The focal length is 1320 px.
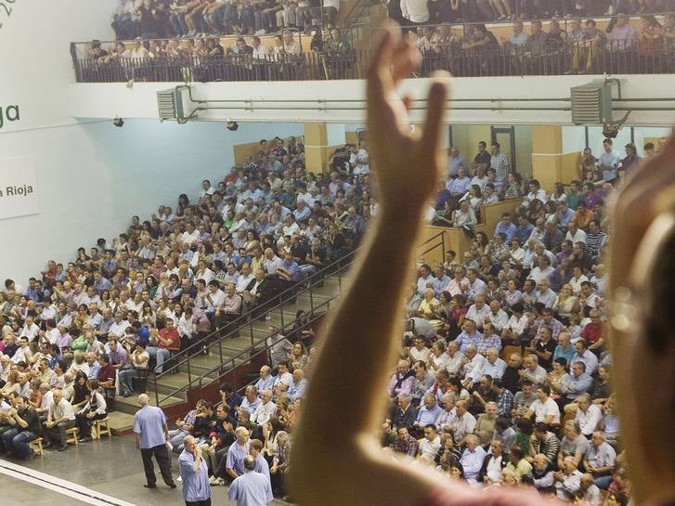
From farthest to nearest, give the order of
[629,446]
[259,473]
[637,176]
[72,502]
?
[72,502] → [259,473] → [637,176] → [629,446]

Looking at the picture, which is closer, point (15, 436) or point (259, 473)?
point (259, 473)

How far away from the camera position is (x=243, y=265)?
21619mm

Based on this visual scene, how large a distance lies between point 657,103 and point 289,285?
7.16 meters

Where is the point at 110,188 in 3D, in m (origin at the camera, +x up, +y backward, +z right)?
(1.30, -26.79, -4.56)

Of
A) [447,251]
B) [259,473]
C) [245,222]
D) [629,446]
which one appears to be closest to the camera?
[629,446]

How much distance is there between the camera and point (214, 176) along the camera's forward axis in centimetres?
2788

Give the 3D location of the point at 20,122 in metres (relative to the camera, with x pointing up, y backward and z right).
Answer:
(2.49, -25.61, -6.04)

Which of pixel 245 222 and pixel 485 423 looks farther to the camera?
pixel 245 222

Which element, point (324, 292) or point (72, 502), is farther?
point (324, 292)

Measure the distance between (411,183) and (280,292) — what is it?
20.2 meters

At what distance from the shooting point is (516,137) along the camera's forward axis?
75.5 ft

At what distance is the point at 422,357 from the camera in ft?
53.0

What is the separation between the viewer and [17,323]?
22877 millimetres

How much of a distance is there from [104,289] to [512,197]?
24.8 ft

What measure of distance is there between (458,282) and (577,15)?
4244mm

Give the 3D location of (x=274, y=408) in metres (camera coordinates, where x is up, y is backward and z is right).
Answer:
(-1.91, -16.28, -0.78)

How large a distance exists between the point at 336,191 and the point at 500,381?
8631mm

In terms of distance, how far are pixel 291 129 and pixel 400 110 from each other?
27292mm

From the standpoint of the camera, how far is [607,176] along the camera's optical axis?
1940 cm

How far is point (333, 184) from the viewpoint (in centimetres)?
2344

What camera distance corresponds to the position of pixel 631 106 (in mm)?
16816

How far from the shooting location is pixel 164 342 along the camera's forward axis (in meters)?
20.6
